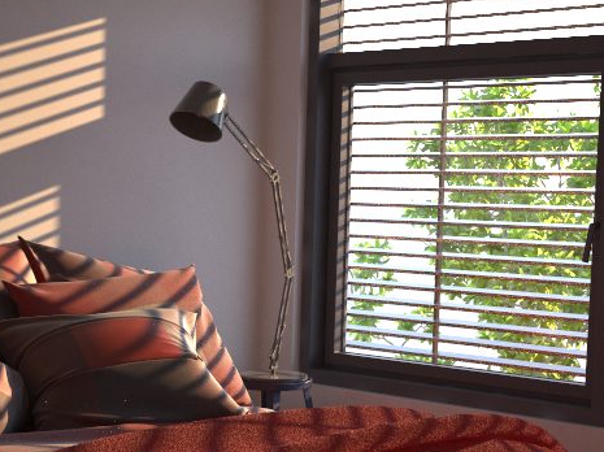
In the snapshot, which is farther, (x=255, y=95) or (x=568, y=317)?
(x=255, y=95)

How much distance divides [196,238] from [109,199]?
0.47m

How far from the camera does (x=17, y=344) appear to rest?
3572 millimetres

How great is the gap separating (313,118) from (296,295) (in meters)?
0.78

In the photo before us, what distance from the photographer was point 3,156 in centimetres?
427

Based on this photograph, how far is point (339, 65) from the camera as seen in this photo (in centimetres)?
509

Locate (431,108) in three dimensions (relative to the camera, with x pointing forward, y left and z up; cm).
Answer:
(483, -54, 49)

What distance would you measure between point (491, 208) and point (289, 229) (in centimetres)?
97

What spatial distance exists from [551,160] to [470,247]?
507 millimetres

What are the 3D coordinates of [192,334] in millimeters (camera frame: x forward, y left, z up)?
(3852, 357, -360)

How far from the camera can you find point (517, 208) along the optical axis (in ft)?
14.9

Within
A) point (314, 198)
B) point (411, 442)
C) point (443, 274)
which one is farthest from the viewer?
point (314, 198)

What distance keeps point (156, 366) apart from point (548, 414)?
1624mm

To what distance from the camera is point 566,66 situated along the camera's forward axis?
4.34 m

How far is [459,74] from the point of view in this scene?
184 inches

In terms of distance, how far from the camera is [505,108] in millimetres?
4577

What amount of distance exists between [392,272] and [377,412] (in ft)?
5.79

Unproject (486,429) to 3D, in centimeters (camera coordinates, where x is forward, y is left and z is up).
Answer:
(302, -49, -54)

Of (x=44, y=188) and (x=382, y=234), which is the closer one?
(x=44, y=188)

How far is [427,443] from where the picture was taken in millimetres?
2859

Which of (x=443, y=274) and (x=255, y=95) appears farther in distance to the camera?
(x=255, y=95)

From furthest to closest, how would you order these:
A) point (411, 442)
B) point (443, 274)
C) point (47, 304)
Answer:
point (443, 274), point (47, 304), point (411, 442)

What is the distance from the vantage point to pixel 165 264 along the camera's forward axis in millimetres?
4821
